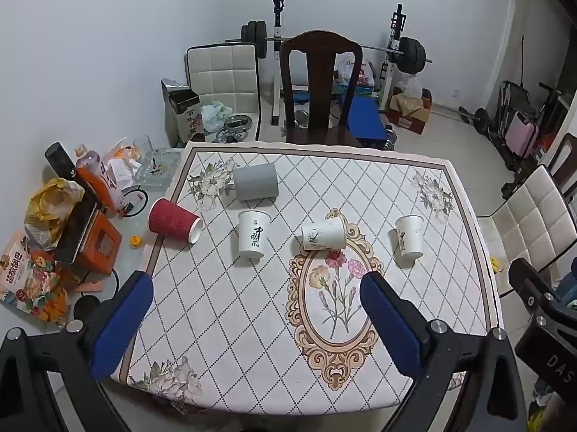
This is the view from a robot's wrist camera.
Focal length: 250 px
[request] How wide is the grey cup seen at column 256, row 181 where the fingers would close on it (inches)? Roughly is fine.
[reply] approx. 4 inches
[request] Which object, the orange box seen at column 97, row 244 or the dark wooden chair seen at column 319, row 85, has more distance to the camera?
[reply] the dark wooden chair
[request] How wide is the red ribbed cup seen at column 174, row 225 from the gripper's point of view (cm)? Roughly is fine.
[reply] approx. 8 centimeters
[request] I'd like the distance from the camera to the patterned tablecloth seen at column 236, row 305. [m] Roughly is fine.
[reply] approx. 0.47 meters
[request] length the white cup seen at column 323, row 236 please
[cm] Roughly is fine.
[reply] approx. 9 centimeters
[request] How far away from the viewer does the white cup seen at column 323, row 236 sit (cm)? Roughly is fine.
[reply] approx. 49 centimeters
